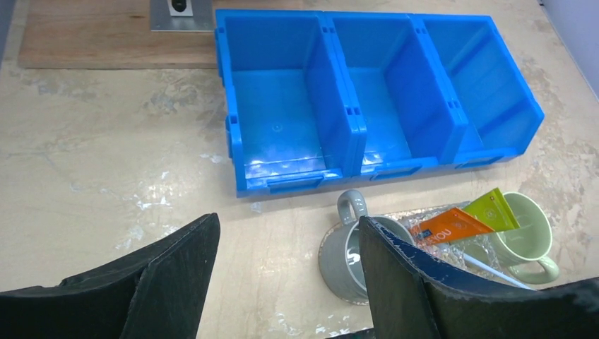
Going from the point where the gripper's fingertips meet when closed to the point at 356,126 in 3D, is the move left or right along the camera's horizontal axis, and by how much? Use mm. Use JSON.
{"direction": "right", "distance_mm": 72}

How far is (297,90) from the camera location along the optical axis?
1.674ft

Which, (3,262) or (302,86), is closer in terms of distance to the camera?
(3,262)

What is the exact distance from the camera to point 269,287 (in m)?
0.389

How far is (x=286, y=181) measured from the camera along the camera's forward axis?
39.2 cm

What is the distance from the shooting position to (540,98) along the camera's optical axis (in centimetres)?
63.0

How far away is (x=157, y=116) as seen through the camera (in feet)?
1.468

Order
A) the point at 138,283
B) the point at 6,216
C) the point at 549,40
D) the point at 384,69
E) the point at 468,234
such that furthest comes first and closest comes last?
1. the point at 549,40
2. the point at 384,69
3. the point at 6,216
4. the point at 468,234
5. the point at 138,283

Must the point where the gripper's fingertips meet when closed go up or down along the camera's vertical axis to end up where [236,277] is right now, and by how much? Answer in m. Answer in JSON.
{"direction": "down", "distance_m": 0.112}

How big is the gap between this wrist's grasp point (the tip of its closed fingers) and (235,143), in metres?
0.205

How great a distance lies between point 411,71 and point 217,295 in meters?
0.432

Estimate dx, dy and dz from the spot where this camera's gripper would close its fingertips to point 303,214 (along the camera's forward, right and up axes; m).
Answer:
(0.287, 0.007, -0.038)

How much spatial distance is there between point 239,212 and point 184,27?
0.326 meters

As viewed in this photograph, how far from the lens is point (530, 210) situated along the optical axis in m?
0.415

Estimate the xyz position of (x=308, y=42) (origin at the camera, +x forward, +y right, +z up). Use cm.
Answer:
(47.0, 0.7, 19.8)

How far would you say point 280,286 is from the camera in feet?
1.288

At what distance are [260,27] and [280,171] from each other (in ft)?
0.678

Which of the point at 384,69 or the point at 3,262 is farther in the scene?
the point at 384,69

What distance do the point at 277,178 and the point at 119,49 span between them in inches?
13.00

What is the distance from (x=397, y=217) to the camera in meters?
0.461

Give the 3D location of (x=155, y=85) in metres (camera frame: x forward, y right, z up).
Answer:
(0.467, -0.228, 0.132)

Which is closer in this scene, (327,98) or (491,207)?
(491,207)

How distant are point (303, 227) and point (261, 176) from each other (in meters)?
0.094

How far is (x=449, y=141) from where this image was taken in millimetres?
424

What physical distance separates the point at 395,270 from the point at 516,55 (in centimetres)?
78.2

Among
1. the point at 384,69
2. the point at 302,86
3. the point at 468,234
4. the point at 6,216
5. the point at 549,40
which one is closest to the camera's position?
the point at 468,234

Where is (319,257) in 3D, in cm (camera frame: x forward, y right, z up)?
(41.3, 2.2, -11.7)
